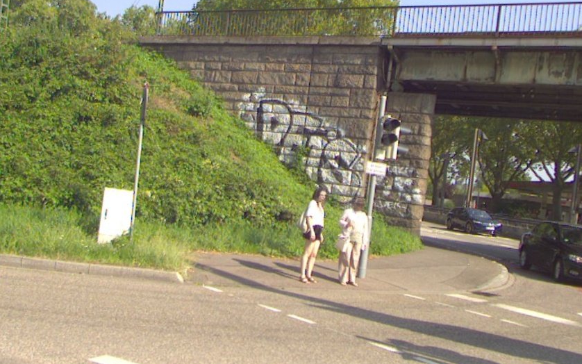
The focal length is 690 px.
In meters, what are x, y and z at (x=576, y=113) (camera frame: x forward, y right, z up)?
(28.30, 11.28, 2.62)

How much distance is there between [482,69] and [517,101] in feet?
11.3

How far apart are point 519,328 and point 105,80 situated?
14913mm

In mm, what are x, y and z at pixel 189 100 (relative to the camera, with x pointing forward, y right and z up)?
(24072, -3596, 2781)

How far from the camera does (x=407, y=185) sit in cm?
2230

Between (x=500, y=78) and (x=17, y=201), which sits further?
(x=500, y=78)

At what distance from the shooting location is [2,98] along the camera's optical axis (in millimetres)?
19647

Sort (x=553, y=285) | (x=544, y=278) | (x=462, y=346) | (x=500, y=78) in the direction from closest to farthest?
(x=462, y=346) → (x=553, y=285) → (x=544, y=278) → (x=500, y=78)

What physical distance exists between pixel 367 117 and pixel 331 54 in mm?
2487

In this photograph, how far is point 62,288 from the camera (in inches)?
349

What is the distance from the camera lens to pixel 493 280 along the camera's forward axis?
51.6ft

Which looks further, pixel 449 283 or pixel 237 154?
pixel 237 154

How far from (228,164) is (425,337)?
10.8 meters

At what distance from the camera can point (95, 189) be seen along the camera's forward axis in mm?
15737

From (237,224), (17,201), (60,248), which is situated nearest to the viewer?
(60,248)

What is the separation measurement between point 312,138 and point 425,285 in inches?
394

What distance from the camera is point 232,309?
899 centimetres

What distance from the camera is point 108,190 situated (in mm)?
15439

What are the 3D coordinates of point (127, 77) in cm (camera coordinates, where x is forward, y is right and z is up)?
(2219, -539, 332)

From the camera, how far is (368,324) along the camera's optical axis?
30.1 feet

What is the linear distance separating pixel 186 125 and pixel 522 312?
11.9 m

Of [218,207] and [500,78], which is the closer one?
[218,207]

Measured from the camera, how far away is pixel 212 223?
15.5 metres
